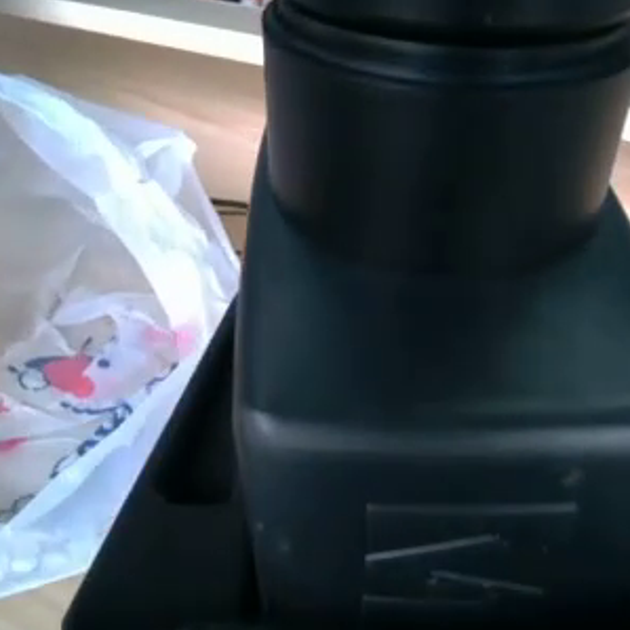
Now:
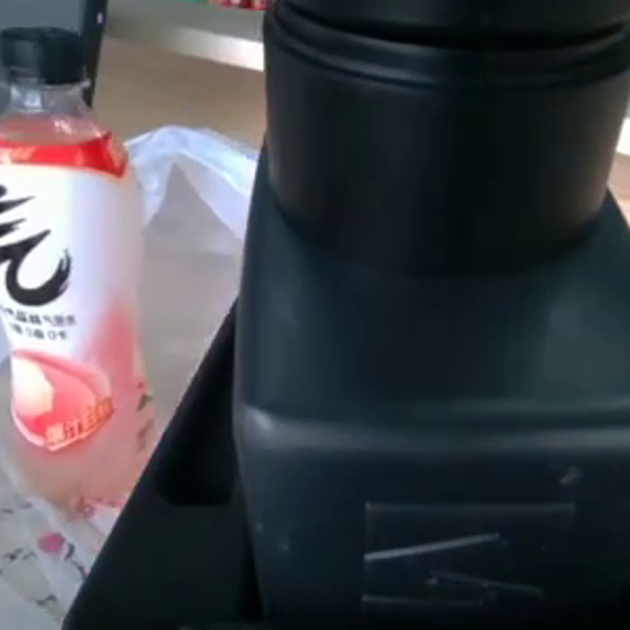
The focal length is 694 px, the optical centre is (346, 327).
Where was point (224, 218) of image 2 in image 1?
[46, 159]
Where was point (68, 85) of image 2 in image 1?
out of view
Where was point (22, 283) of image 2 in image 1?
out of view
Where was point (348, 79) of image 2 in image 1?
on the gripper
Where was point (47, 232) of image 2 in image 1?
out of view
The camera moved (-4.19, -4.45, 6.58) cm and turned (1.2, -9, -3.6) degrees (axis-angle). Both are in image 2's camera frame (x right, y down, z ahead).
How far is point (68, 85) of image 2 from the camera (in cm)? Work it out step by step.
Same point in image 1: out of view, so can't triangulate
Depth by eye: about 25.7 cm
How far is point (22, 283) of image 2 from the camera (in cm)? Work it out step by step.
Same point in image 1: out of view, so can't triangulate
Depth by eye: about 27.0 cm
